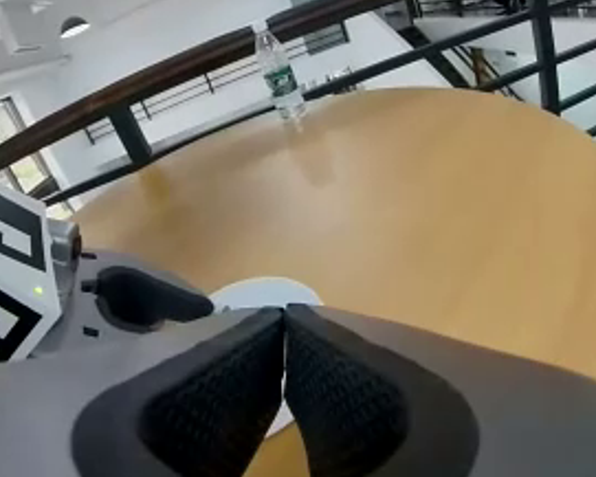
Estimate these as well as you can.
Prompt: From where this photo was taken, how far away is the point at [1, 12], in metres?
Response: The camera is separated from the point at [1, 12] by 2.36 m.

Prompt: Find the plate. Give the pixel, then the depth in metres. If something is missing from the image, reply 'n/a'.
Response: [260, 295], 0.32 m

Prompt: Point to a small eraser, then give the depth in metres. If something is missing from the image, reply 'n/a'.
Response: n/a

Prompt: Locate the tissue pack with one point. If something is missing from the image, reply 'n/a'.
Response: n/a

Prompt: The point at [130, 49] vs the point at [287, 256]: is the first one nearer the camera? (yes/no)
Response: no

